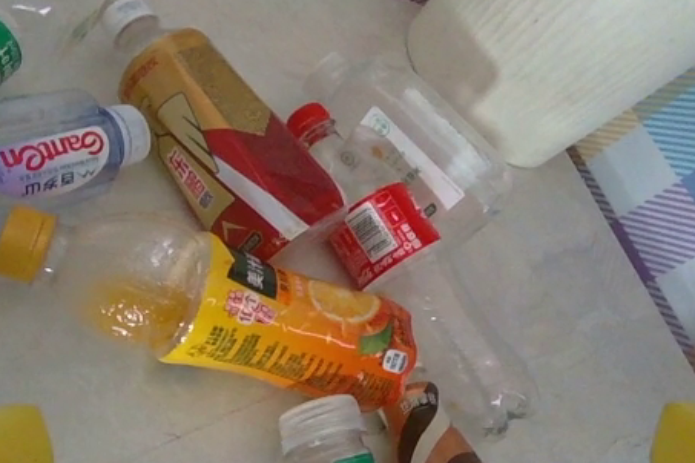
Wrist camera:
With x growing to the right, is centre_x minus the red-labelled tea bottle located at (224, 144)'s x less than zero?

no

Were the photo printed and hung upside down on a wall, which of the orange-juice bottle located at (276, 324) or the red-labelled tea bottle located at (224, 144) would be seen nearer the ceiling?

the orange-juice bottle

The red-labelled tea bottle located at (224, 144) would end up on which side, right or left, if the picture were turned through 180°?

right

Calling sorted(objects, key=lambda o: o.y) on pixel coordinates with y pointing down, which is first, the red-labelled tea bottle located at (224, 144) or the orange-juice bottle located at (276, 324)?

the red-labelled tea bottle

